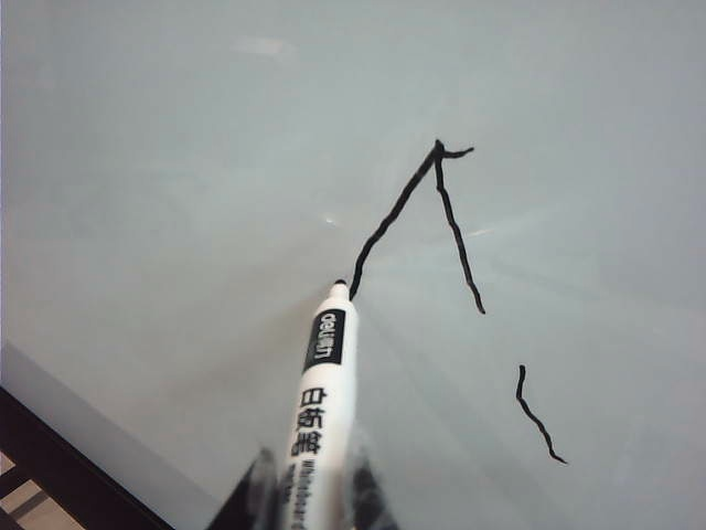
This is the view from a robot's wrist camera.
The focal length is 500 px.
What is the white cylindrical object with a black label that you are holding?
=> It is a whiteboard marker.
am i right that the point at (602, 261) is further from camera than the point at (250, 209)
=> No.
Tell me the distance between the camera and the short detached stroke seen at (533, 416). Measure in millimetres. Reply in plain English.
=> The camera is 166 millimeters from the short detached stroke seen at (533, 416).
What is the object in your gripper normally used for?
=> It is normally used for writing or drawing on whiteboards.
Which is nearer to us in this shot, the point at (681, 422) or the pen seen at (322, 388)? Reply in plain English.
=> The pen seen at (322, 388).
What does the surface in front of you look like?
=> It is a smooth, pale, slightly shiny surface with a few black lines drawn on it.
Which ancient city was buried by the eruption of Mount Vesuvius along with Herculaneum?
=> Pompeii
